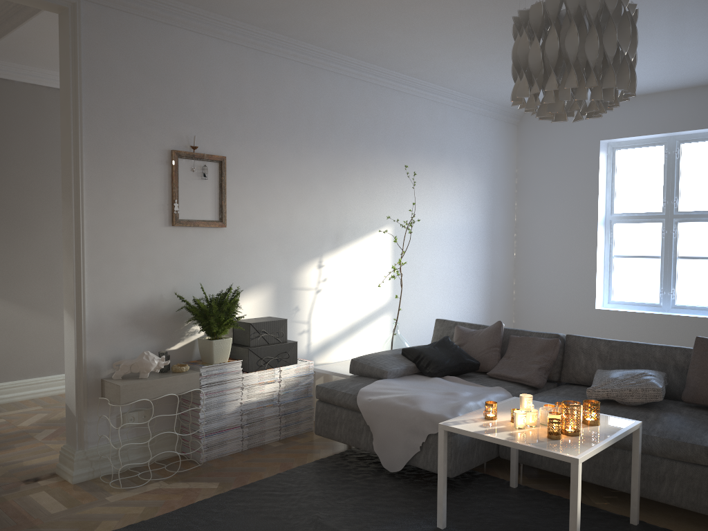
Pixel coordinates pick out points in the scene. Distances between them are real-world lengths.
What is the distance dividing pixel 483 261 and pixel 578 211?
1.10 meters

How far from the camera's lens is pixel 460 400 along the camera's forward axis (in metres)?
3.56

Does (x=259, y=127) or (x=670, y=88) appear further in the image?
(x=670, y=88)

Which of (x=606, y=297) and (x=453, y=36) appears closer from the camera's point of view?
(x=453, y=36)

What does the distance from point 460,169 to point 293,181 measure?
2194mm

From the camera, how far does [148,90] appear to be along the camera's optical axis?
12.0ft

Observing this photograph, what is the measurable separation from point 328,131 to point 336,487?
2670 mm

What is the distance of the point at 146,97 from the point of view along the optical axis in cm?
366

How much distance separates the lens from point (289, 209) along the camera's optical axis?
4.49 m

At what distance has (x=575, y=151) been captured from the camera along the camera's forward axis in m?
6.38

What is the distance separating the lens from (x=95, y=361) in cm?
350

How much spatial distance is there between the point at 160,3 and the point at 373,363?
260cm

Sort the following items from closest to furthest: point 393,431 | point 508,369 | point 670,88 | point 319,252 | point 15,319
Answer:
point 393,431 → point 508,369 → point 319,252 → point 15,319 → point 670,88

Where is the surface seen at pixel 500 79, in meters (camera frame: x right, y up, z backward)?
(1.28, 1.71, -5.38)

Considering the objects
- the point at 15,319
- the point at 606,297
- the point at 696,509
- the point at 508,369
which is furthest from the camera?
the point at 606,297

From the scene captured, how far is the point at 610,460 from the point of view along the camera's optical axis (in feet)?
10.3

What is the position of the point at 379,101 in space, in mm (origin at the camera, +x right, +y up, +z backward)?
(212, 1457, -5157)

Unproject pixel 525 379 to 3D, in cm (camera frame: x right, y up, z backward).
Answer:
(112, -68, -400)

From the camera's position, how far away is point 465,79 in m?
5.37

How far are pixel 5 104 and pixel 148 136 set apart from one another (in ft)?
7.18

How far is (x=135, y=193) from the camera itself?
11.9 ft

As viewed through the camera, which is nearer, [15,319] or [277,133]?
[277,133]

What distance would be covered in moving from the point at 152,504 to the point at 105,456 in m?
0.57
